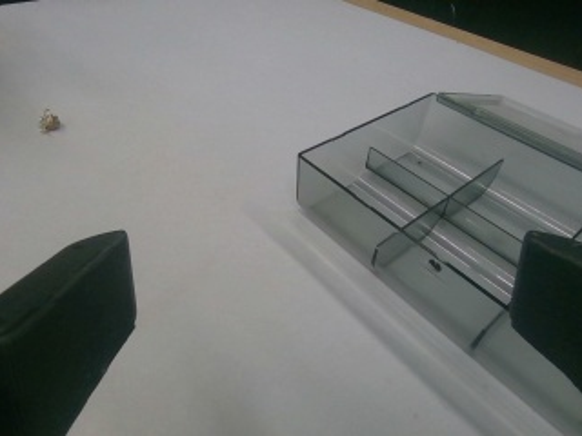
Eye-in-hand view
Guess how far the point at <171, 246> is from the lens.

22.1 centimetres.

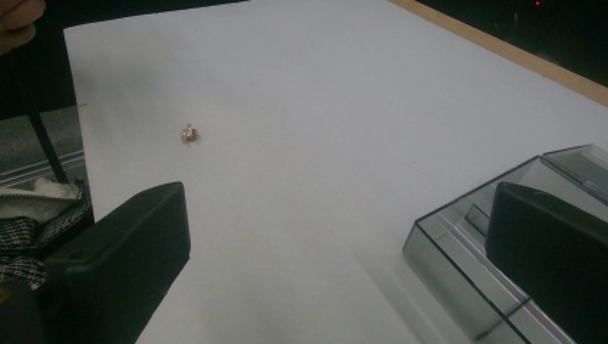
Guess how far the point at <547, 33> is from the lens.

175.7 centimetres.

